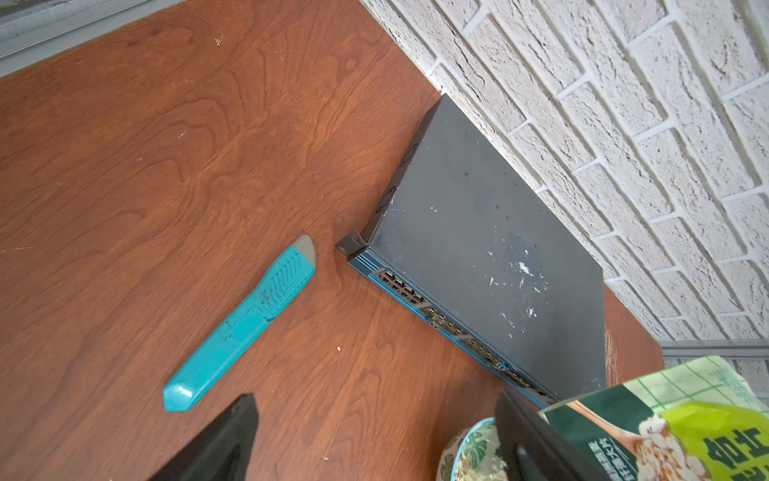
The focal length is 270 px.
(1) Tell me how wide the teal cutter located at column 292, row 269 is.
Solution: 1.1 in
